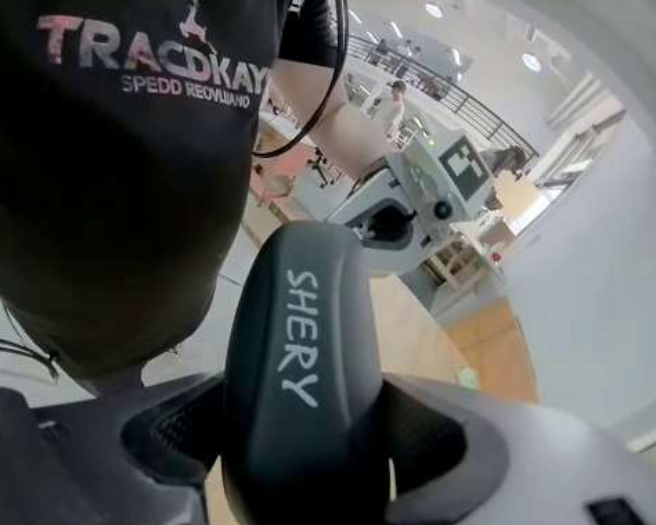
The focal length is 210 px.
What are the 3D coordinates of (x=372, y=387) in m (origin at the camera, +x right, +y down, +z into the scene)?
(0.021, 0.056, 0.086)

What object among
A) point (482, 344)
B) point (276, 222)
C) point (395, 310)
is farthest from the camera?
point (276, 222)

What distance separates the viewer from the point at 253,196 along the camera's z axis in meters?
1.918

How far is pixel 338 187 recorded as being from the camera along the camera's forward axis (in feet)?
9.118

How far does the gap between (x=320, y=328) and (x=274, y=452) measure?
5.4 cm

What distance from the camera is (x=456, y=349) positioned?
0.877 meters

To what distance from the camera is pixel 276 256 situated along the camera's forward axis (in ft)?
0.352

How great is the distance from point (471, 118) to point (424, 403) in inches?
243.50

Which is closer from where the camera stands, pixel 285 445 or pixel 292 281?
pixel 285 445

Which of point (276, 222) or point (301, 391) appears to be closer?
point (301, 391)

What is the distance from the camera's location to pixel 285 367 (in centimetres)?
7.8

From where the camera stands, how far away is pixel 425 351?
0.737 meters

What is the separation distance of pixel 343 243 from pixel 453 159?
0.156 m

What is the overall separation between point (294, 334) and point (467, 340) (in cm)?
146.6

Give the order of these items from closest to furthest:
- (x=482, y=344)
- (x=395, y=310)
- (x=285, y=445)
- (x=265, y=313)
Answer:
1. (x=285, y=445)
2. (x=265, y=313)
3. (x=395, y=310)
4. (x=482, y=344)

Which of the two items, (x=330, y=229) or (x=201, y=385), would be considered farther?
(x=330, y=229)

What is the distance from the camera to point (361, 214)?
6.93 inches

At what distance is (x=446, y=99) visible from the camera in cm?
409.7

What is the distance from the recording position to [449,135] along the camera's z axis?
17.9 cm

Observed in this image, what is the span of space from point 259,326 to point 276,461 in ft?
0.187

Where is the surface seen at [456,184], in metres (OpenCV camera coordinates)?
(0.123, -0.074, 0.182)

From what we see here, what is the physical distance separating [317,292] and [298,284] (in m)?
0.010

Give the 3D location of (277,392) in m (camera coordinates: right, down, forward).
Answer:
(-0.019, 0.051, 0.072)
